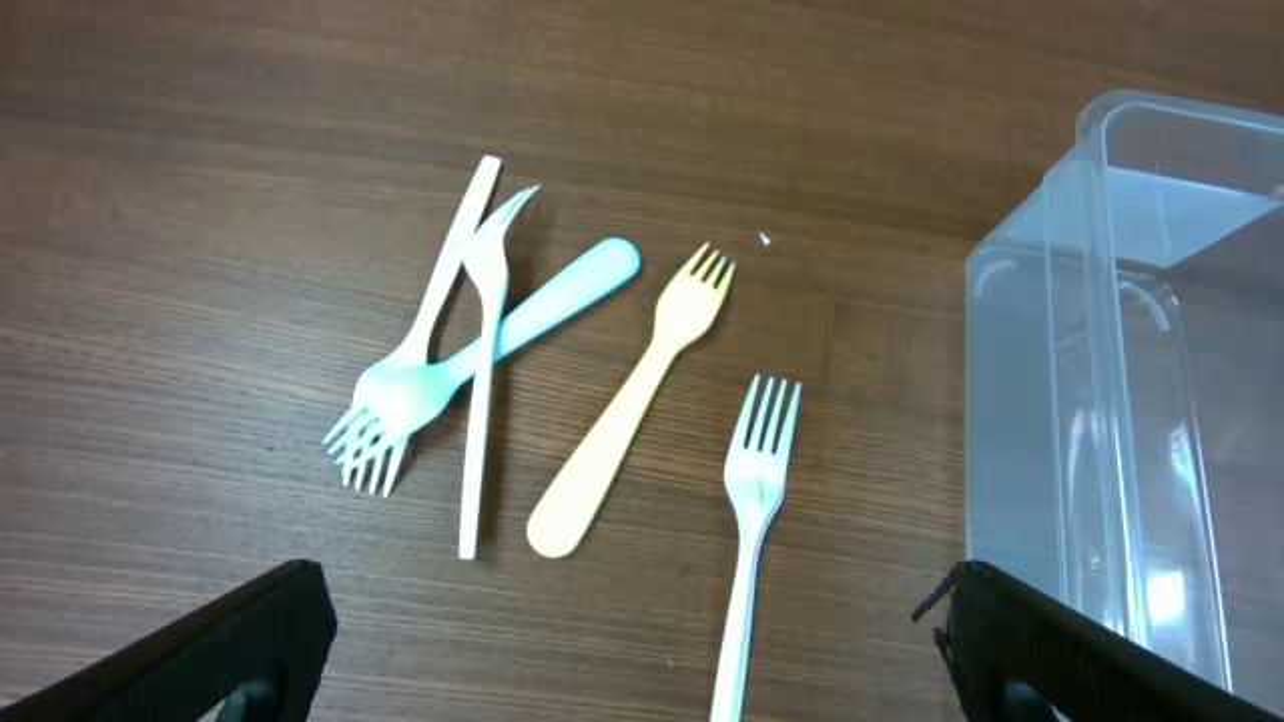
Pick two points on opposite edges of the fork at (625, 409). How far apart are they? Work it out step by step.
Physical size ≈ 15.8 cm
Edge pixels: (539, 552), (719, 256)
Apparent size = √((719 - 539)² + (552 - 256)²) = 346 px
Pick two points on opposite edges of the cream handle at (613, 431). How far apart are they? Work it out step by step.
Physical size ≈ 10.3 cm
Edge pixels: (541, 551), (665, 345)
Apparent size = √((665 - 541)² + (551 - 345)²) = 240 px
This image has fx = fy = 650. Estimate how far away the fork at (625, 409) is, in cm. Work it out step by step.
Depth = focal length × physical size / apparent size = 650 × 15.8 / 346 = 29.7 cm
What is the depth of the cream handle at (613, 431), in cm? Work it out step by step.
Depth = focal length × physical size / apparent size = 650 × 10.3 / 240 = 27.9 cm
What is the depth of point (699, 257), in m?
0.312
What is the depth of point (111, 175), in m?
0.301
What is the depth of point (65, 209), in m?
0.294
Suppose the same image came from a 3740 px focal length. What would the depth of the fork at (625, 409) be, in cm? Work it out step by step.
Depth = focal length × physical size / apparent size = 3740 × 15.8 / 346 = 170.8 cm
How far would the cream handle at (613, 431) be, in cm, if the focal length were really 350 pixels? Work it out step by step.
Depth = focal length × physical size / apparent size = 350 × 10.3 / 240 = 15.0 cm
